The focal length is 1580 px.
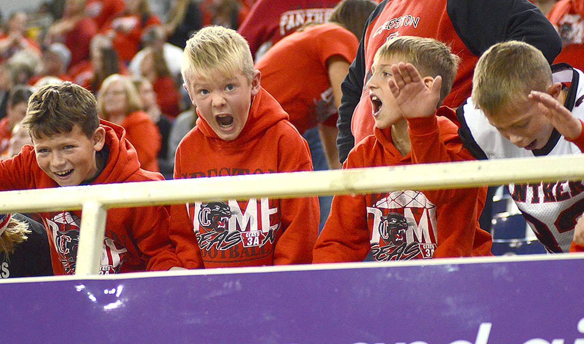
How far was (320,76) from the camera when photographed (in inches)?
277

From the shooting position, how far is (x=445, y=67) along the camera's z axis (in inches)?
186

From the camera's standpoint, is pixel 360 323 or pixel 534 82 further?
pixel 534 82

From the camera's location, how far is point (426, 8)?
548cm

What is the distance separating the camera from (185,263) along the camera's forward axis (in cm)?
509

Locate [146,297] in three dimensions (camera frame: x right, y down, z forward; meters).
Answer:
(-0.31, 0.27, 3.39)

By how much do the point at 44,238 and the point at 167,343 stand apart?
2433 millimetres

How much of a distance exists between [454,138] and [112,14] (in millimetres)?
14208

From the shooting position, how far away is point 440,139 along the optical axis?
4199 mm

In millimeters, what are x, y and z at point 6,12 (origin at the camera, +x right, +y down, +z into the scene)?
(-4287, -2398, 23641)

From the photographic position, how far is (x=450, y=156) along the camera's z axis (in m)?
4.48

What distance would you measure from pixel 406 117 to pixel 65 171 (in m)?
1.42

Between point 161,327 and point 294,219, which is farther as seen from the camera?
point 294,219

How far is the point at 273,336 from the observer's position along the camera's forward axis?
3250 millimetres

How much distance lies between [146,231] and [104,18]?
13.5 m

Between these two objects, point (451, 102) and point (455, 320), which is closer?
point (455, 320)

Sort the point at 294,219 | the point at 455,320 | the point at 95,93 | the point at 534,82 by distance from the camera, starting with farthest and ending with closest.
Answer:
the point at 95,93
the point at 294,219
the point at 534,82
the point at 455,320

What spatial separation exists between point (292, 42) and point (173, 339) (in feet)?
12.4

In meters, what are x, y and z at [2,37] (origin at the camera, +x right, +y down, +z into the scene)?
(-3.63, -1.69, 19.72)

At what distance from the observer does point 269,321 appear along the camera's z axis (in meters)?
3.27

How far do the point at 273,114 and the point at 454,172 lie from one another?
7.26ft

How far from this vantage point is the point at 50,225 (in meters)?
5.26

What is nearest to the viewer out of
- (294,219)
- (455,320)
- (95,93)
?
(455,320)
